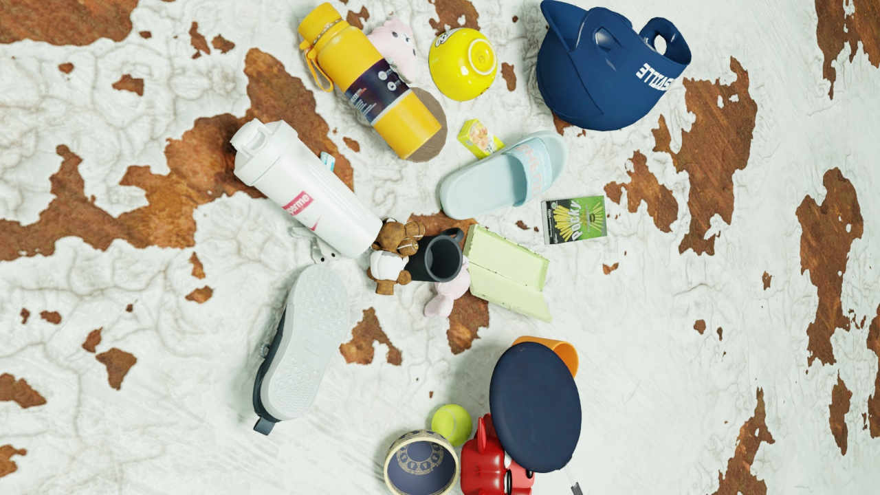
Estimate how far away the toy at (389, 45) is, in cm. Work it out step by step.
Edges: (376, 27), (417, 76)
Real size across the view ≈ 9.7 cm
Apparent size = √((417 - 376)² + (76 - 27)²) = 64 px
Focal length ≈ 630 px
Depth = focal length · real size / apparent size = 630 · 9.7 / 64 = 95.5 cm
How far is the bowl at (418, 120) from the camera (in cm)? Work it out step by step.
Edges: (395, 104), (440, 152)
Real size across the view ≈ 10.2 cm
Apparent size = √((440 - 395)² + (152 - 104)²) = 66 px
Depth = focal length · real size / apparent size = 630 · 10.2 / 66 = 97.4 cm
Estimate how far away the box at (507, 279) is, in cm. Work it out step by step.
Edges: (471, 224), (549, 322)
Real size across the view ≈ 21.4 cm
Apparent size = √((549 - 471)² + (322 - 224)²) = 125 px
Depth = focal length · real size / apparent size = 630 · 21.4 / 125 = 107.9 cm
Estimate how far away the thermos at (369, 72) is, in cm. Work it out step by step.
Edges: (305, 16), (430, 159)
Real size across the view ≈ 26.8 cm
Apparent size = √((430 - 305)² + (159 - 16)²) = 190 px
Depth = focal length · real size / apparent size = 630 · 26.8 / 190 = 88.9 cm
